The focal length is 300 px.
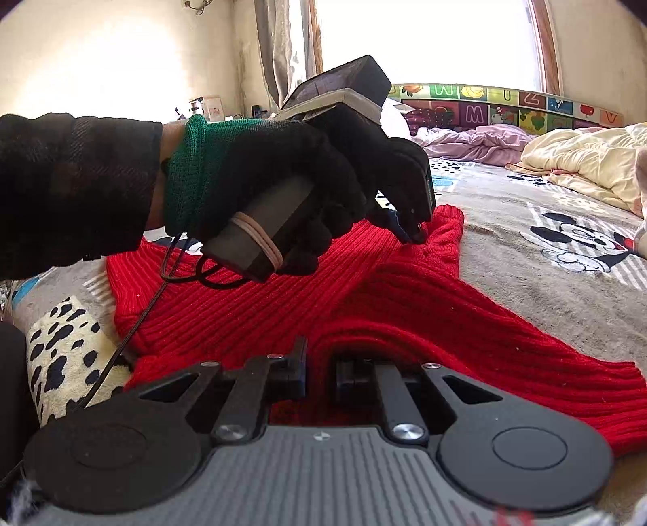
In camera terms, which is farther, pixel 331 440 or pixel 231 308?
pixel 231 308

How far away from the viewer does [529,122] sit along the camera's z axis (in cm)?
118.3

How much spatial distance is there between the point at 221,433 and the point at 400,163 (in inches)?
7.30

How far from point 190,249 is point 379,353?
33.3 centimetres

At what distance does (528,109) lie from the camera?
3.748 ft

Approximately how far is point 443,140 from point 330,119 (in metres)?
1.24

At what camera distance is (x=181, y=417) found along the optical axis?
57 millimetres

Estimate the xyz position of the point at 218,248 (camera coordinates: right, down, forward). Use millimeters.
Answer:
(-54, -13, 155)

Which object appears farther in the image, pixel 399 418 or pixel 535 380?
pixel 535 380

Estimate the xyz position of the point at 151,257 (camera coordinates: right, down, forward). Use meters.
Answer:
(-0.205, -0.020, 0.326)

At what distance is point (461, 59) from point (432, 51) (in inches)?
7.15

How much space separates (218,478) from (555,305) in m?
0.27

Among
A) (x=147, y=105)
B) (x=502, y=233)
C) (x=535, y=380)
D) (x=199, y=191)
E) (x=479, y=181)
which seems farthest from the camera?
(x=147, y=105)

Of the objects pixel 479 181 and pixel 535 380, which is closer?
pixel 535 380

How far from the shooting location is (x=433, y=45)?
1317 millimetres

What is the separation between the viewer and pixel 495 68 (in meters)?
1.22

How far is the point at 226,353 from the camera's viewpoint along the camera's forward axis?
162 millimetres

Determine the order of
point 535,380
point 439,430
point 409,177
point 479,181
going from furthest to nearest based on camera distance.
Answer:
point 479,181, point 409,177, point 535,380, point 439,430

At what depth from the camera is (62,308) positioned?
0.26 m

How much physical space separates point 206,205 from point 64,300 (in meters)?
0.30

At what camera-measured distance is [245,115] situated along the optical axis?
7.031ft

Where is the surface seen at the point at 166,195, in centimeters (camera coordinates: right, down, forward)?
(-8.3, -4.2, 14.4)

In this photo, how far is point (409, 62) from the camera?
143.7cm
